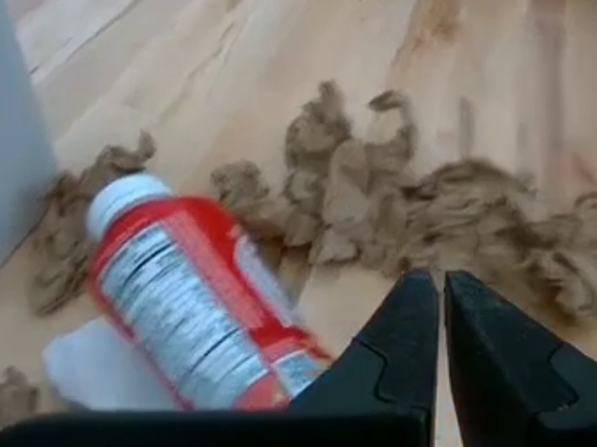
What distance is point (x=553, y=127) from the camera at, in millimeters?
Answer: 379
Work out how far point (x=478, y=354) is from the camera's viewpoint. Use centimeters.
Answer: 7.6
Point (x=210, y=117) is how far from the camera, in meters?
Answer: 0.383
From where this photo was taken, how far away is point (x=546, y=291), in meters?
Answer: 0.277
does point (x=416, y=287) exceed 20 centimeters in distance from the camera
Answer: no
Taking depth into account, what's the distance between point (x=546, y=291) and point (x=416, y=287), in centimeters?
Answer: 21.3
